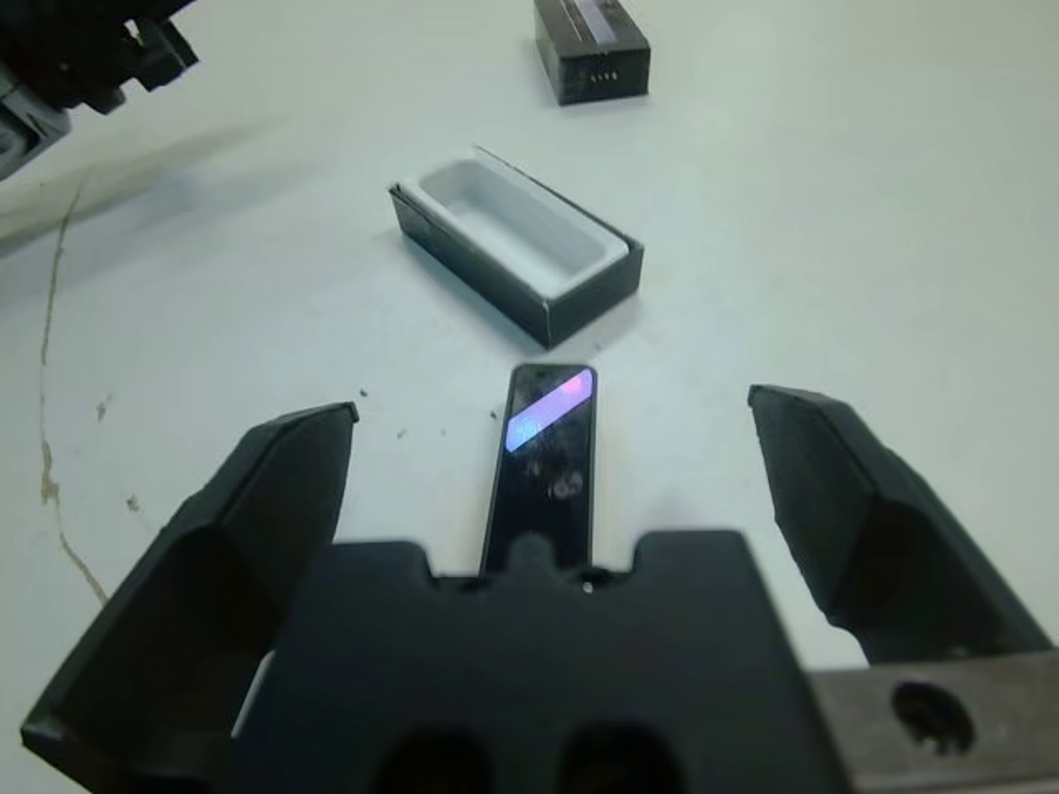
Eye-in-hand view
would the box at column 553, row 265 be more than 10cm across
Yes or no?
no
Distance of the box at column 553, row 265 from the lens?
about 20.7cm
